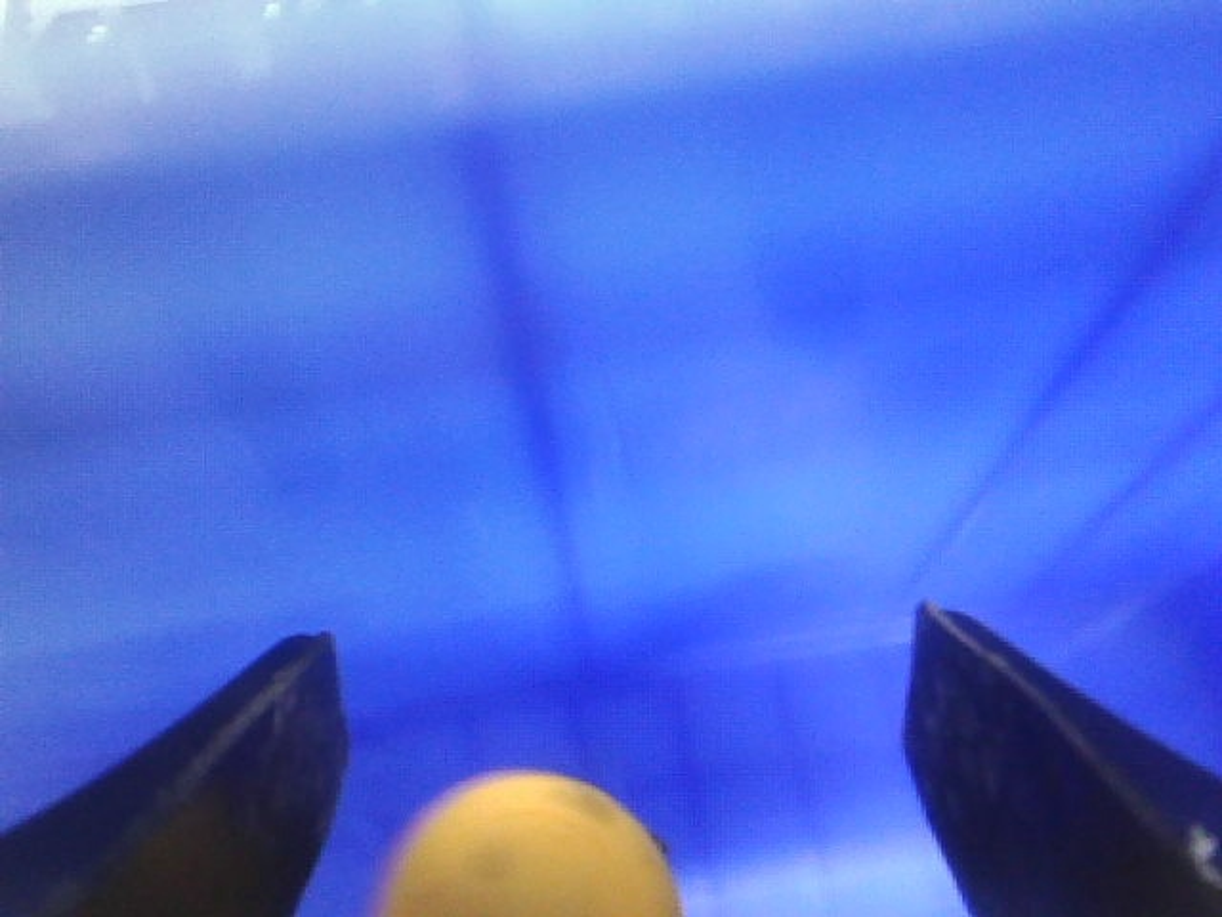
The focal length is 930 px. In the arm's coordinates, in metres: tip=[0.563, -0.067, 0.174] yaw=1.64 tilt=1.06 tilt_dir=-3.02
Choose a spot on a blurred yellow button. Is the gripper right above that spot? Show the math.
Blurred yellow button: at (531, 849)
Going straight down, the gripper lands at: (672, 899)
Offset right in the picture ~ -0.015 m
Offset up in the picture ~ -0.013 m, after correcting for the viewing angle (in raw pixels, the point is above the landing spot)
Picture right, in the arm's axes = (cos(yaw), sin(yaw)) = (cos(1.64), sin(1.64)) = (-0.069, 0.998)
Picture up, in the arm's axes = (-sin(yaw), cos(yaw)) = (-0.998, -0.069)
Move = offset right * picture right + offset up * picture up = -0.015 * (-0.069, 0.998) + (-0.013) * (-0.998, -0.069) = (0.014, -0.014) m
Goal = tip + move = (0.563, -0.067) + (0.014, -0.014) = (0.577, -0.081) m
Length of the move = sqrt(0.014**2 + (-0.014)**2) = 0.01980 m
Lined up (within 0.02 m)? 0.01980 < 0.02, so yes
